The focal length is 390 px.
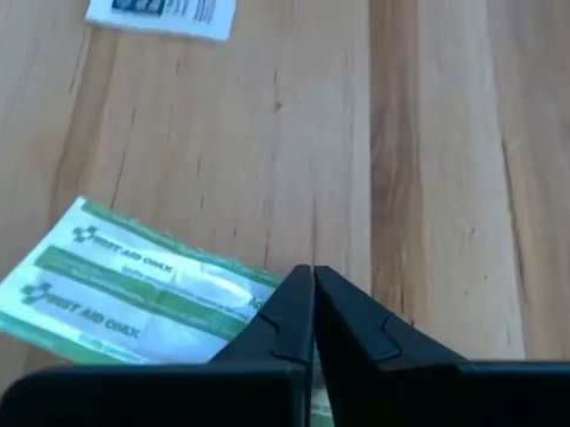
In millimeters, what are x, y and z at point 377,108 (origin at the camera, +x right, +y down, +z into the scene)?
(31, -36, 131)

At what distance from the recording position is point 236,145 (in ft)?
0.414

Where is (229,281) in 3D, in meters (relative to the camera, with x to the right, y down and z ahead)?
(-0.016, 0.020, 0.113)

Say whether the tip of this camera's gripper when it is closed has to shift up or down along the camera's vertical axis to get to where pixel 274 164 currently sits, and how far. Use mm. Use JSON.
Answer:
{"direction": "up", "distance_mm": 35}

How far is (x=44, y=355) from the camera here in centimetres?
10.7

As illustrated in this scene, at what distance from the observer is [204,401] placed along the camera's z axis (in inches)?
1.38

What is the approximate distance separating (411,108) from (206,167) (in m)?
0.072

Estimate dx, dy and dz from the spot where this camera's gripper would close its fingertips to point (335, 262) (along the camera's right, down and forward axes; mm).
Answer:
(6, -4, 8)

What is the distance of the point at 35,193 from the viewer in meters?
0.120

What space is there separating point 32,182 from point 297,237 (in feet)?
0.284

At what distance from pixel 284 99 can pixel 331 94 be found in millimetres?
16

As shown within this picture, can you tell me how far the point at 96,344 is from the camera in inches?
4.18

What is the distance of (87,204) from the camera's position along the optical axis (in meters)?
0.119

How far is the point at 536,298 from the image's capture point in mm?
115

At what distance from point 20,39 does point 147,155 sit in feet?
0.219

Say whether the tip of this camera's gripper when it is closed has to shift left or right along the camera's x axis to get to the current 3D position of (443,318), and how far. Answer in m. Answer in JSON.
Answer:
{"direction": "right", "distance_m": 0.037}

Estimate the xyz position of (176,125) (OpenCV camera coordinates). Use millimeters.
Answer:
(-36, -29, 128)

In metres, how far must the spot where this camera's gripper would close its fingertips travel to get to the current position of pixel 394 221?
0.032

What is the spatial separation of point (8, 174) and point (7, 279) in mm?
34

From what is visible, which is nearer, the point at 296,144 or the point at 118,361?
the point at 118,361

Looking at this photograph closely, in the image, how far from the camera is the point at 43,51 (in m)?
0.134

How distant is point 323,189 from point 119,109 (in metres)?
0.074

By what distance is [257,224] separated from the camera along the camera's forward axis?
0.391 feet
